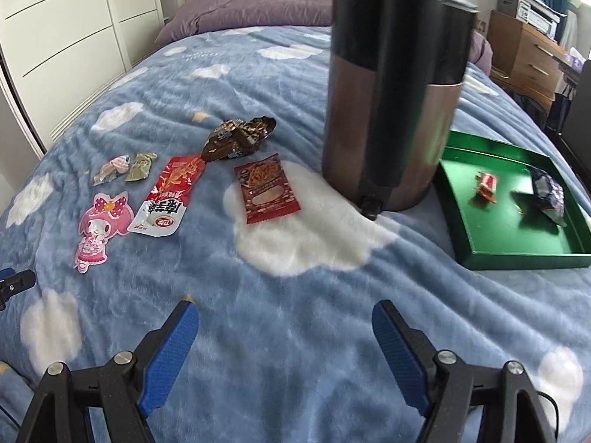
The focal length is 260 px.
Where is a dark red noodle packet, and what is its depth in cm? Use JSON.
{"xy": [265, 188], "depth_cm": 28.4}
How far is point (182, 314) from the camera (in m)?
0.10
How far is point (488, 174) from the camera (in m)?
0.28
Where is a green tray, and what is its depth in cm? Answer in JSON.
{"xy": [508, 234], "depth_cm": 24.5}
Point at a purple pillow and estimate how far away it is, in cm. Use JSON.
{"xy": [210, 11], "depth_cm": 89.1}
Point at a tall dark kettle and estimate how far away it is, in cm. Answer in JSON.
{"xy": [401, 37], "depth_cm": 9.7}
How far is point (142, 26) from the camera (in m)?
1.08
